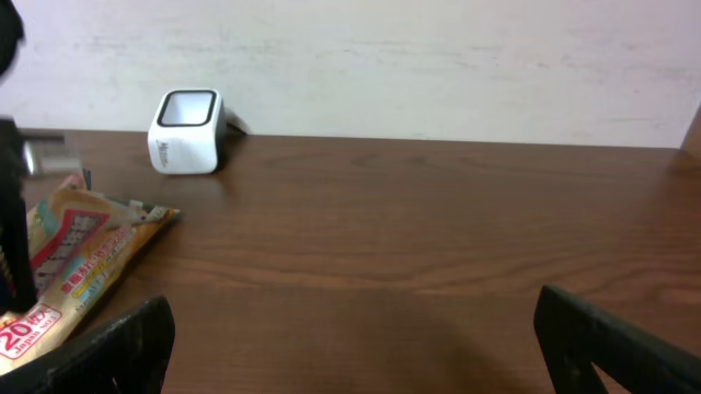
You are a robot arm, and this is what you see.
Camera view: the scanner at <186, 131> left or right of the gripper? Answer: left
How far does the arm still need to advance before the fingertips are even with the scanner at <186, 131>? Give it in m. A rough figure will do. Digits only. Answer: 0.38
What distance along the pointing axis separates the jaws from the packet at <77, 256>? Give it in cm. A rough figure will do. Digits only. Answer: 18
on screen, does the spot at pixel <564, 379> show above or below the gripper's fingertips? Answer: below
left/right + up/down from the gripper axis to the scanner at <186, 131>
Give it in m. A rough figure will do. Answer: left 0.21; down 0.04
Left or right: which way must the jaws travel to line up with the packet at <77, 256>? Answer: left
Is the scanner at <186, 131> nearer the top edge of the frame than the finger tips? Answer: yes
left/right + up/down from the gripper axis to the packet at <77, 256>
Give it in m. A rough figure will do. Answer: left 0.23; down 0.10
